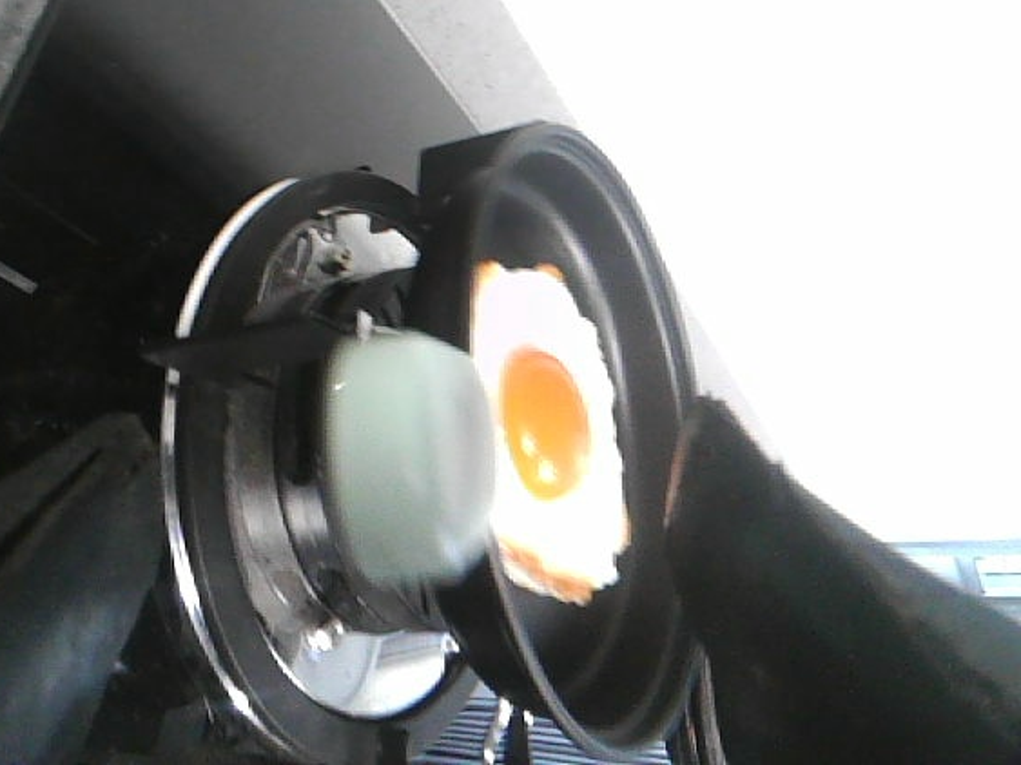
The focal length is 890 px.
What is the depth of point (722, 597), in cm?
9.0
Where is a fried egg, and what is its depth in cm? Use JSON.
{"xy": [559, 521], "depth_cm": 26.2}
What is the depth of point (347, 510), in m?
0.152
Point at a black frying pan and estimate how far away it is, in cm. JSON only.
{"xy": [532, 194], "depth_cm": 27.7}
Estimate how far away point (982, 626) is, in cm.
7.0
